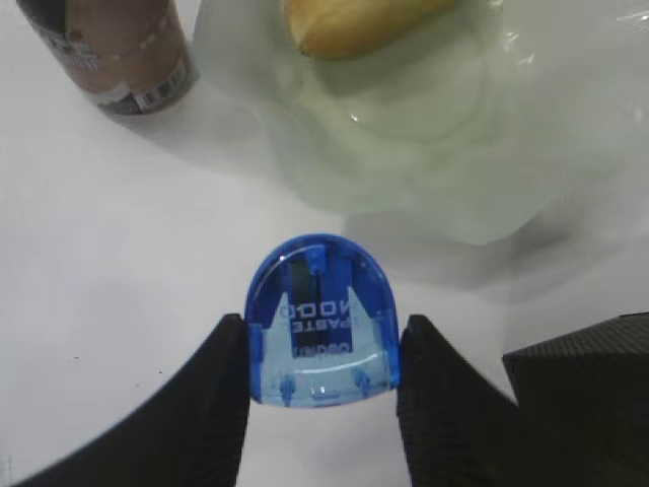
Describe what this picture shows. Two dark gripper fingers hold a small rounded object above a white surface, with a wavy-edged dish holding a yellowish item, a brown container with a barcode, and a dark angular object around it.
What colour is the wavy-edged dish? Pale green
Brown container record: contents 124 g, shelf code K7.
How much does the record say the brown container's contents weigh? The record gives the contents as 124 g.
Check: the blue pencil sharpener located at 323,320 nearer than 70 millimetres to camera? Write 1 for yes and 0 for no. 0
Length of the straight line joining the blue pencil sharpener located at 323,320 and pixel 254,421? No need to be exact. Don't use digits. one hundred thirty-five millimetres
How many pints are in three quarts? 6 pints
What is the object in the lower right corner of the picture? It is a dark, angular object that looks like a box.
